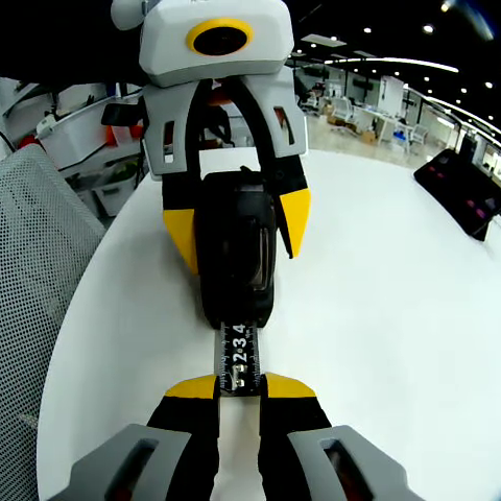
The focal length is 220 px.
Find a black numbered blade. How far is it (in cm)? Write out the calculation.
Position in the image: (239, 364)
Edge pixels: (220, 359), (258, 359)
Span in the image = 258 - 220 = 38 px
Actual span ≈ 2.2 cm
Distance = focal length * actual span / span in the image = 220 * 2.2 / 38 = 12.7 cm
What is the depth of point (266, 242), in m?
0.116
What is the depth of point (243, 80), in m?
0.097
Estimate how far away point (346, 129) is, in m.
2.927
